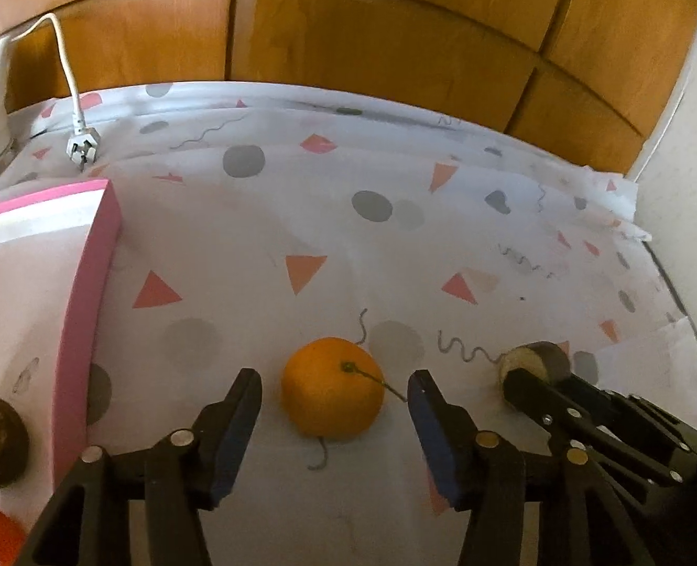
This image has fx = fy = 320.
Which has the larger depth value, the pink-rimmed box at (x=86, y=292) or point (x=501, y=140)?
point (x=501, y=140)
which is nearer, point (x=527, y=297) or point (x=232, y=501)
point (x=232, y=501)
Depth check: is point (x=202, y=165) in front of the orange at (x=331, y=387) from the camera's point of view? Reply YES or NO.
NO
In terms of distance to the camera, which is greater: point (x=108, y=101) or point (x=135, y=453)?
point (x=108, y=101)
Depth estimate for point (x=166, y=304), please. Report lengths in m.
0.140
